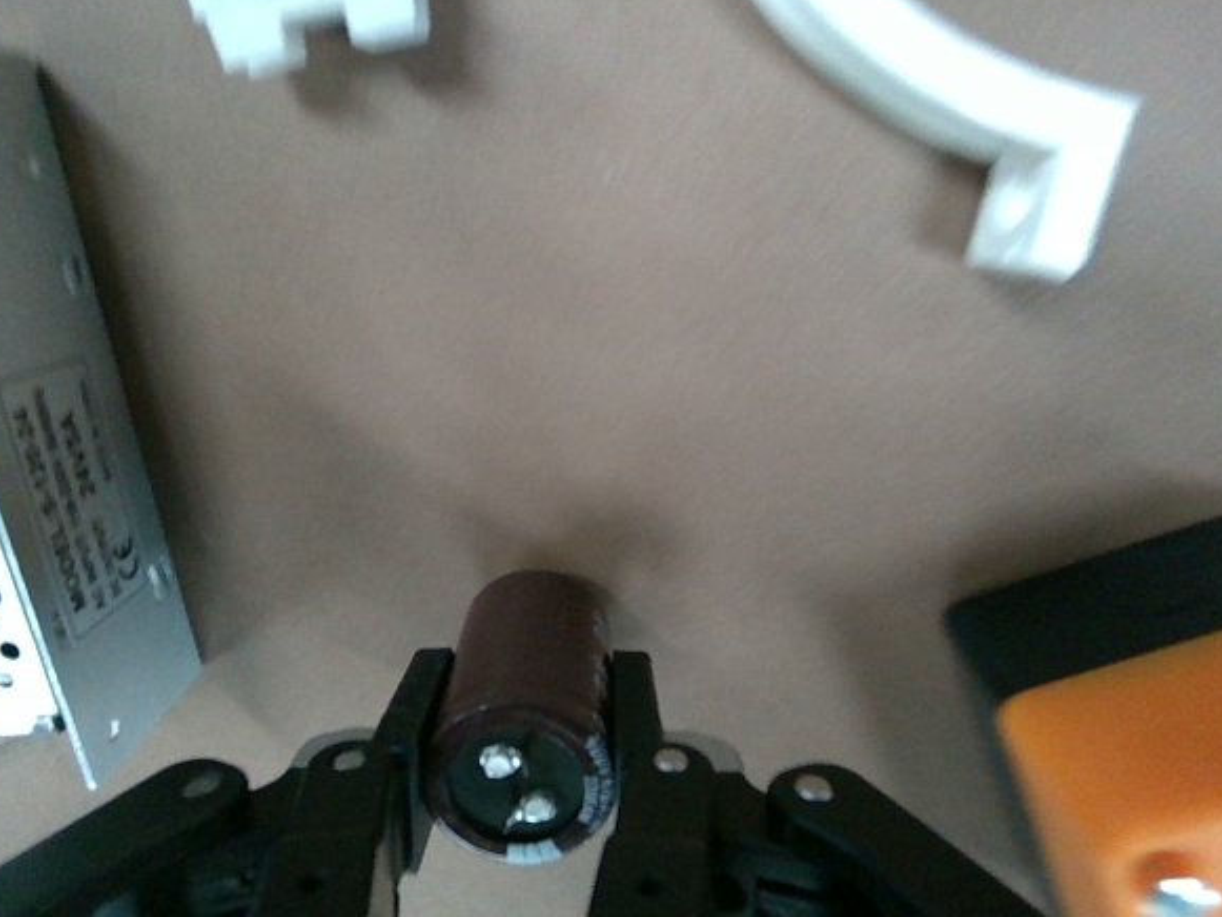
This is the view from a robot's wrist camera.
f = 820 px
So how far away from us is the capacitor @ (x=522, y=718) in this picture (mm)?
124 millimeters or so.
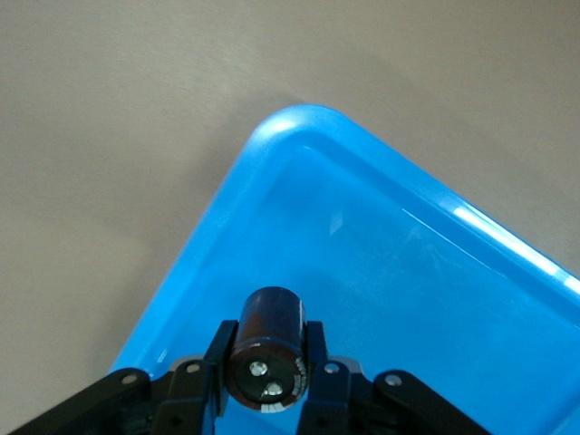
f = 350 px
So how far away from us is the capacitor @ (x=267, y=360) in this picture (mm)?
121 millimeters or so.
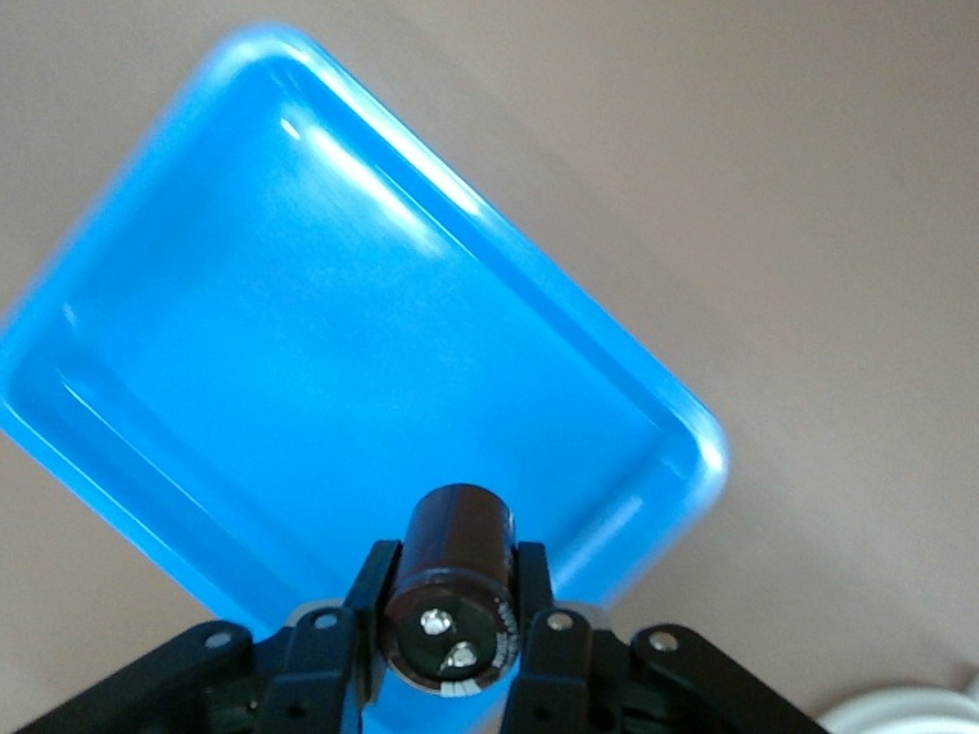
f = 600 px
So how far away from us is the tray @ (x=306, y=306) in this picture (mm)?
330 millimeters or so.
